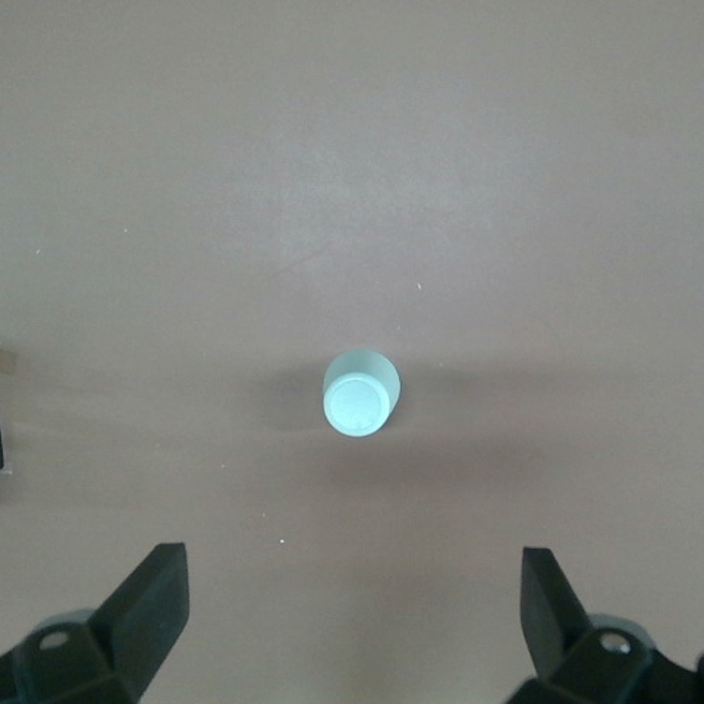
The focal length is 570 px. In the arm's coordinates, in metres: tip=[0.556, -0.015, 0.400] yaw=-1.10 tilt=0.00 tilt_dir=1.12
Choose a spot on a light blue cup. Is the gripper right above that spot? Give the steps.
Light blue cup: at (360, 382)
Going straight down, the gripper lands at: (383, 380)
Error right in the image ~ -0.019 m
Error up in the image ~ 0.001 m
Image right, in the arm's axes = (cos(yaw), sin(yaw)) = (cos(-1.10), sin(-1.10)) = (0.454, -0.891)
Image up, in the arm's axes = (-sin(yaw), cos(yaw)) = (0.891, 0.454)
Move = error right * image right + error up * image up = -0.019 * (0.454, -0.891) + 0.001 * (0.891, 0.454) = (-0.008, 0.017) m
New position = tip + move = (0.556, -0.015) + (-0.008, 0.017) = (0.548, 0.002) m
Length of the move = sqrt((-0.008)**2 + 0.017**2) = 0.019 m
Lined up (within 0.02 m)? 0.019 < 0.02, so yes
